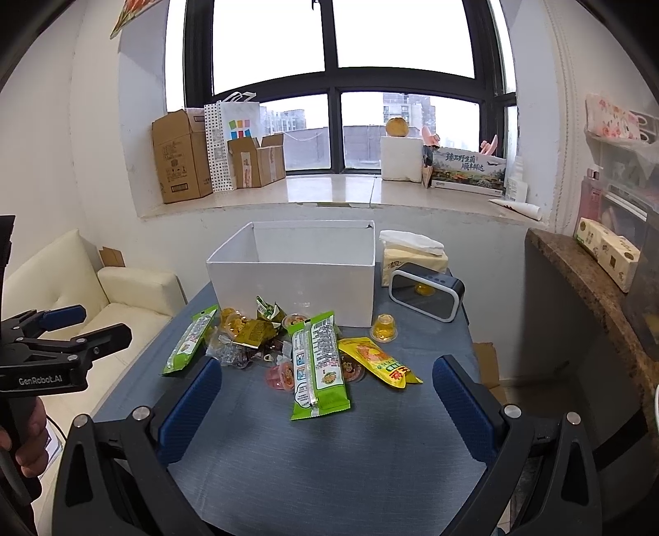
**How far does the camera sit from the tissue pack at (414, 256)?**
The camera is 47.3 cm from the tissue pack at (414, 256).

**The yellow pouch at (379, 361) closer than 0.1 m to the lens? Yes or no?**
no

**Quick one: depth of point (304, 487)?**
Roughly 20.8 cm.

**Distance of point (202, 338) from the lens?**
It's roughly 40.5 cm from the lens.

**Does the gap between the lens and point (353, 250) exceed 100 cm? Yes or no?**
no

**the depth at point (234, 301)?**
About 43.9 cm from the camera.

